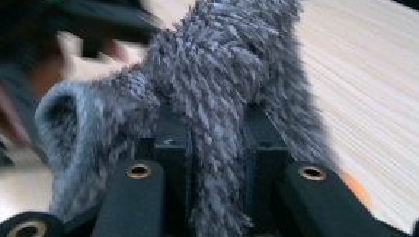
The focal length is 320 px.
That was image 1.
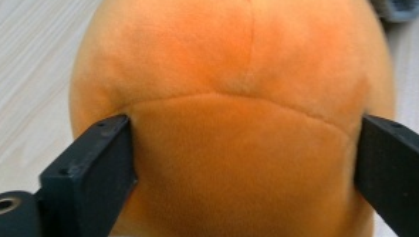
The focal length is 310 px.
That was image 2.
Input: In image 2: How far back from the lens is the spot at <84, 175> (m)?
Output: 0.061 meters
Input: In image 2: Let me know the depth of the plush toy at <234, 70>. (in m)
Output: 0.079 meters
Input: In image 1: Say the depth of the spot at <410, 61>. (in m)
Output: 0.388 meters
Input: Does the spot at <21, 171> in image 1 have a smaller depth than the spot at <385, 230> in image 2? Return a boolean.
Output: false
